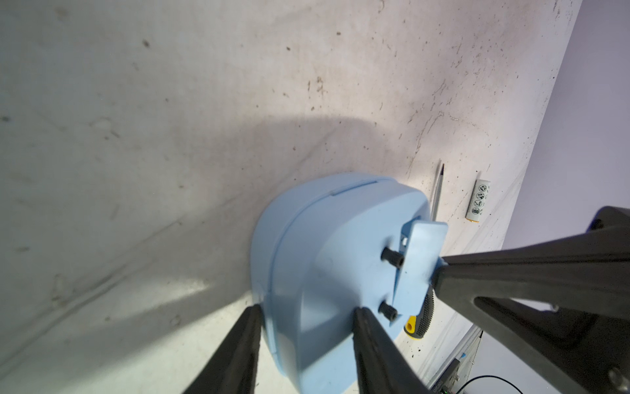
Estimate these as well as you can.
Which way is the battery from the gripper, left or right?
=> right
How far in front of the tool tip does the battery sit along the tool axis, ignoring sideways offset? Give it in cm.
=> 17.8
